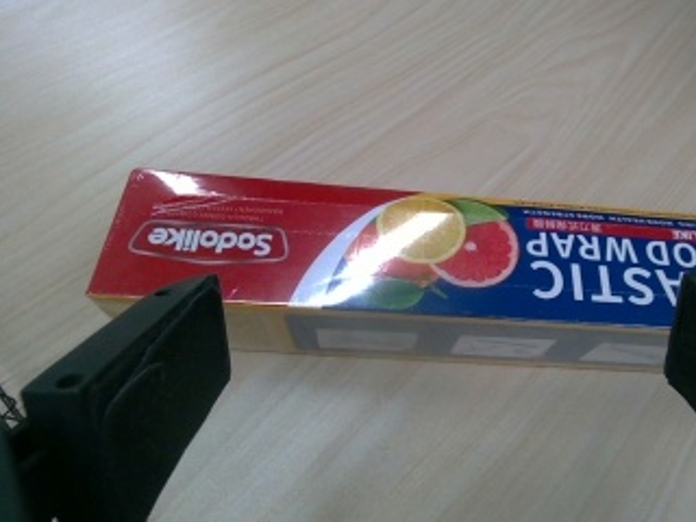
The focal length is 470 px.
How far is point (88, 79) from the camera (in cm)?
25.1
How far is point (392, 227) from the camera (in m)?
0.168
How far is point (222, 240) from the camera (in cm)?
16.0
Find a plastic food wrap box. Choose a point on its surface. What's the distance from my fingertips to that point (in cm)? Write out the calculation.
Where the fingertips would meet: at (440, 292), depth: about 11.4 cm
Plastic food wrap box: at (364, 270), depth: about 16.0 cm
Forward = object depth - fingertip depth = 16.0 - 11.4 = 4.6 cm
Right of the fingertips: about -2.2 cm
Down from the fingertips: about -0.4 cm
Distance = sqrt(forward^2 + right^2 + down^2) = sqrt(4.6^2 + (-2.2)^2 + (-0.4)^2) = 5.1 cm
